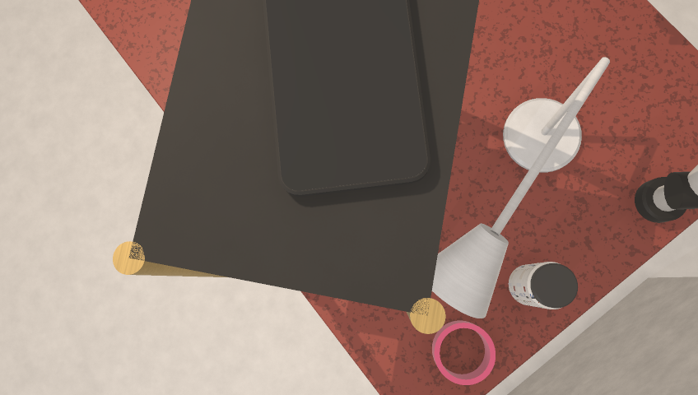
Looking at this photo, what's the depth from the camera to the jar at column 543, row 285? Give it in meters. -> 0.73m
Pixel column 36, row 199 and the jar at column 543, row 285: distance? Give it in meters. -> 1.87m
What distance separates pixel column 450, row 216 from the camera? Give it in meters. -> 0.91m
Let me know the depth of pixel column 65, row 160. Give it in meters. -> 1.99m
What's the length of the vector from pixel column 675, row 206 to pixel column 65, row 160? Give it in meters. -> 1.94m
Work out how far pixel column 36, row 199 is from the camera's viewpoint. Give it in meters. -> 1.97m
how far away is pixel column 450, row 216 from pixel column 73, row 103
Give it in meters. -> 1.68m
